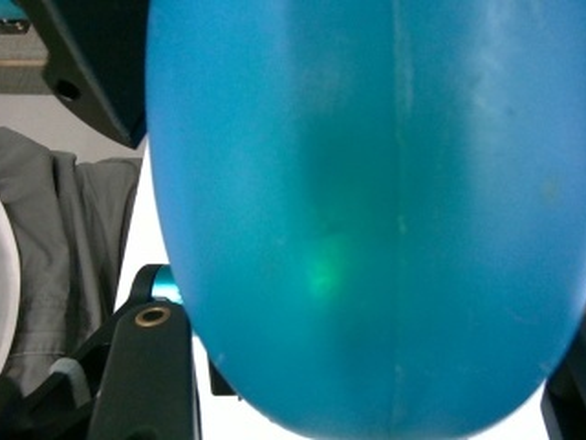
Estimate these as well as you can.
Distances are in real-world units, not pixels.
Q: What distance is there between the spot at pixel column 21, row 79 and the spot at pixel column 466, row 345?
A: My estimate is 173.0 cm.
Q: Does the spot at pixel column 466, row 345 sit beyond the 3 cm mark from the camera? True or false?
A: true
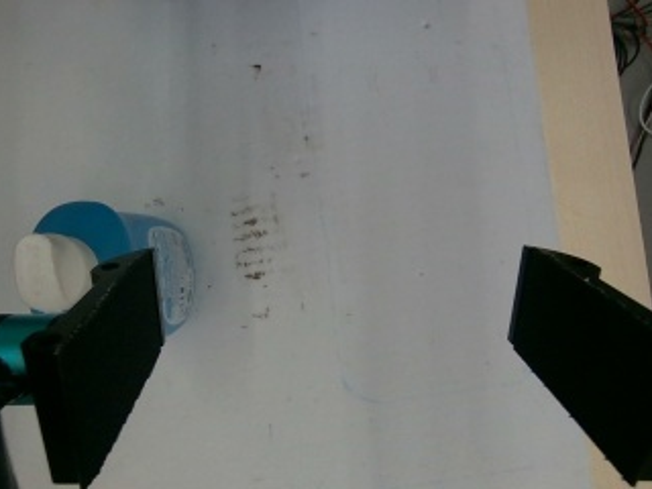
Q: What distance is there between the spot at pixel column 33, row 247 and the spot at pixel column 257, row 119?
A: My estimate is 24.8 cm.
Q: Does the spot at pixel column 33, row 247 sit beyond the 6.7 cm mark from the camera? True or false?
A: true
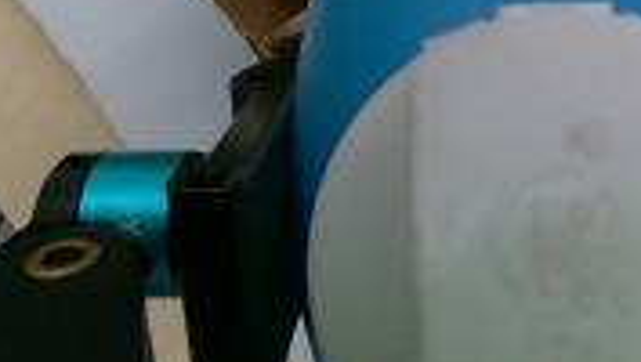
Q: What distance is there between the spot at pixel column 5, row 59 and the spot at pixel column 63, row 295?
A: My estimate is 40.4 cm.
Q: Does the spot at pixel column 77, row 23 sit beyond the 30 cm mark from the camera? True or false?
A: true
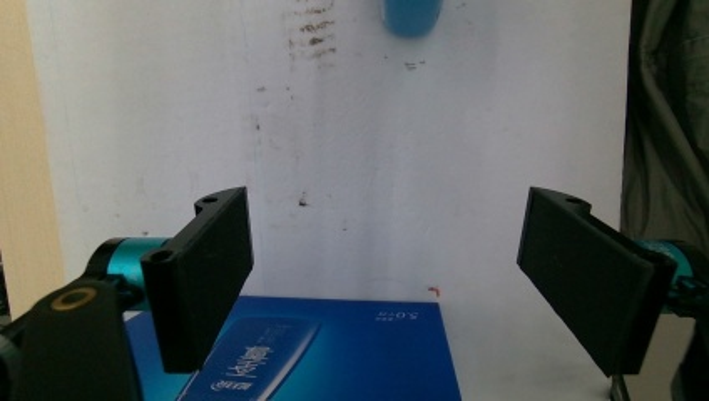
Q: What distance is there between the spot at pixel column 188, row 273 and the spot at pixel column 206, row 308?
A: My estimate is 1.1 cm.
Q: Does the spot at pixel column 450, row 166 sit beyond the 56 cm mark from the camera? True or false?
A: false
